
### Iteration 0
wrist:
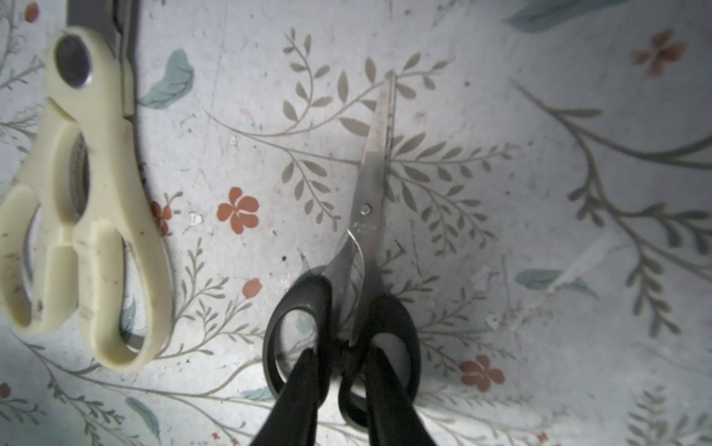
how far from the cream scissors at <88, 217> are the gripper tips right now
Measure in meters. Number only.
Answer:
0.114

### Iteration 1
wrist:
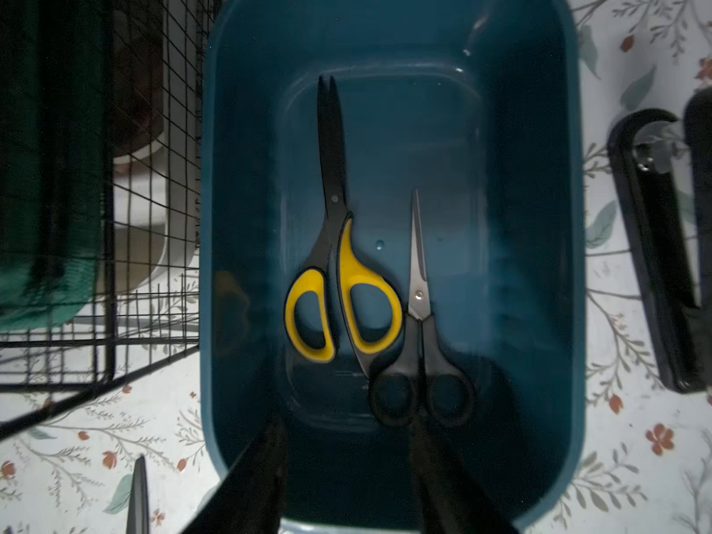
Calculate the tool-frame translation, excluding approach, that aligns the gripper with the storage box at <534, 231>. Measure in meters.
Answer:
0.088 right and 0.032 up
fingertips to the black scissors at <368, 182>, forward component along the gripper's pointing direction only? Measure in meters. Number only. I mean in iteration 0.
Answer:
0.019
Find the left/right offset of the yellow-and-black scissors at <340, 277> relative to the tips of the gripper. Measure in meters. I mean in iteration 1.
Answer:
0.014 left
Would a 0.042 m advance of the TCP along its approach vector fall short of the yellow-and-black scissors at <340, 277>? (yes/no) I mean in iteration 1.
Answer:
yes
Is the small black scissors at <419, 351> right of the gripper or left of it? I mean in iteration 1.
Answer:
right
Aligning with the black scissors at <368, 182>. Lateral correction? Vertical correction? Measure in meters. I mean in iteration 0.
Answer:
0.003 right and 0.060 up
